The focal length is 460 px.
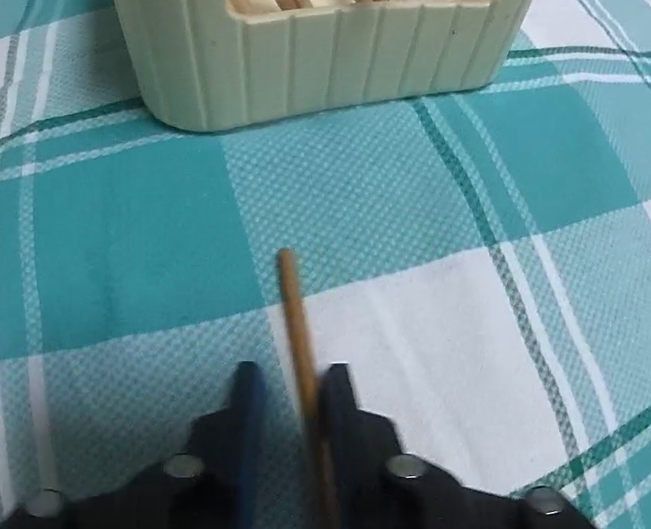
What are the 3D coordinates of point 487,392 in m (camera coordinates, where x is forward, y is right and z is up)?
(0.128, 0.049, -0.038)

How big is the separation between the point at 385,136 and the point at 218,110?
6.2 cm

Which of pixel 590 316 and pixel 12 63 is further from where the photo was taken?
pixel 12 63

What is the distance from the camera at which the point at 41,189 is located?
144 mm

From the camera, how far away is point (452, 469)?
118 millimetres

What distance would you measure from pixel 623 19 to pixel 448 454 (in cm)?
31.7

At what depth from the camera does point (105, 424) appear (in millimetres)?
114

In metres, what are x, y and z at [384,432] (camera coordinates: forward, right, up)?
(0.093, 0.013, -0.036)

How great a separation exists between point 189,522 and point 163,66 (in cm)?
12.9

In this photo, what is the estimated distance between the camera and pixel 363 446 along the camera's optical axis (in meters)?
0.09

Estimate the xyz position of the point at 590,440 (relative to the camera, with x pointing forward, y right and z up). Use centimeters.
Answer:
(12.4, 8.7, -5.7)

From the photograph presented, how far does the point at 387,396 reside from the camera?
0.415ft

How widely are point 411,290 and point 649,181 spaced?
142 millimetres

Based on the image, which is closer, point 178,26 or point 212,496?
point 212,496

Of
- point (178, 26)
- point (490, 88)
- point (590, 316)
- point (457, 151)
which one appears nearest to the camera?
point (178, 26)

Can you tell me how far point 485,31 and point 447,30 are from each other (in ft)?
0.06

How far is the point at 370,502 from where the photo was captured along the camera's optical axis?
0.07 metres

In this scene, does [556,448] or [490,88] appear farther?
[490,88]

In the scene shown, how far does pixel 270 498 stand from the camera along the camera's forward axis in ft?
0.37

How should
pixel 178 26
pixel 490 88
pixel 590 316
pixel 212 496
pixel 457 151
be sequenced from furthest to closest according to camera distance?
pixel 490 88 > pixel 457 151 > pixel 590 316 > pixel 178 26 > pixel 212 496

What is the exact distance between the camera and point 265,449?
0.12 metres

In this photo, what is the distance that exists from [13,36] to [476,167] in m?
0.24

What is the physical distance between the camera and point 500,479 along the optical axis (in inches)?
4.60
